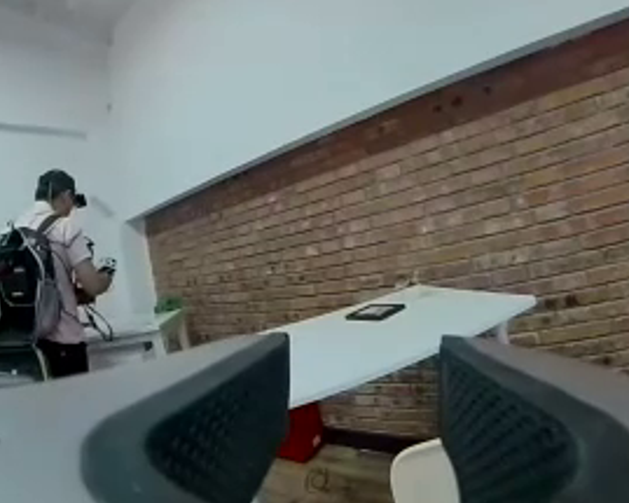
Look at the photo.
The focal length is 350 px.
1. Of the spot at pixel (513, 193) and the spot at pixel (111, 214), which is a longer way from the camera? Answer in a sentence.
That's the spot at pixel (111, 214).
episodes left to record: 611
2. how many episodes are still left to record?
611 episodes
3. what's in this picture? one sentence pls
A room with a brick wall, a white table with a dark-framed flat object on it, and a person wearing a cap and backpack on the left, seen between two dark gripper fingers.
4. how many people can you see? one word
One
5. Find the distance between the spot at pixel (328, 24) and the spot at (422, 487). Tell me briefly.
About 1462 mm.
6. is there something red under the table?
Yes, there's a red object
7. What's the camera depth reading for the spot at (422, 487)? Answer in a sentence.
The camera is 555 mm from the spot at (422, 487).
